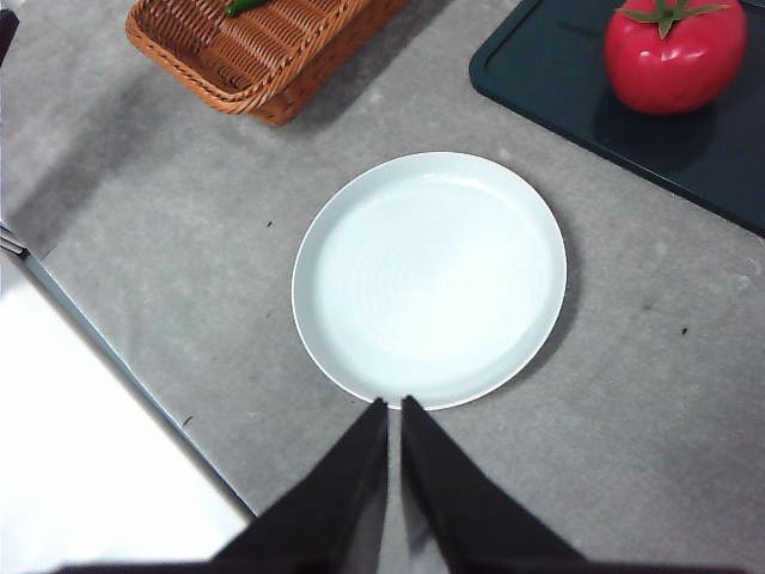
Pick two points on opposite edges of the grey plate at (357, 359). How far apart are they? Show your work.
Physical size ≈ 18.4 cm
Edges: (295, 261), (563, 297)
Size in pixels = √((563 - 295)² + (297 - 261)²) = 270 px
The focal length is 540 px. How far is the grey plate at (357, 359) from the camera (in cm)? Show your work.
Depth = focal length · physical size / size in pixels = 540 · 18.4 / 270 = 36.8 cm
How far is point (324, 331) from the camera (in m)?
0.37
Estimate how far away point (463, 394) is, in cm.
32.8
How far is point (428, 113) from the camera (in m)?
0.42
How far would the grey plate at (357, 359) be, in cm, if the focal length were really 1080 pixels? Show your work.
Depth = focal length · physical size / size in pixels = 1080 · 18.4 / 270 = 73.6 cm
